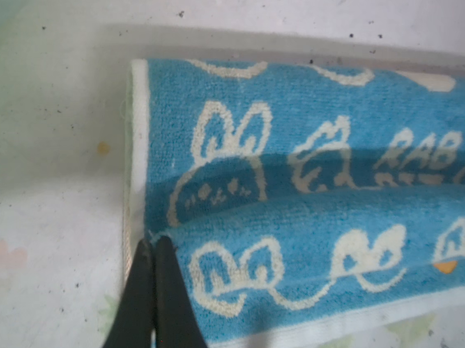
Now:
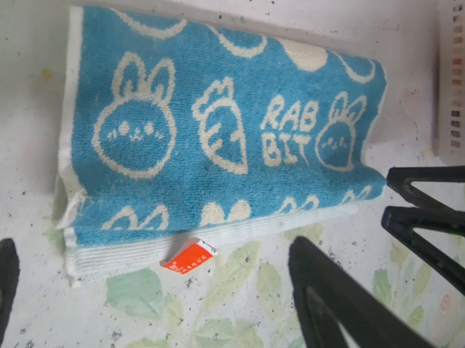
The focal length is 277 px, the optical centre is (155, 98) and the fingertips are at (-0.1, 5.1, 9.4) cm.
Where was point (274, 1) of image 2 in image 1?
[382, 34]
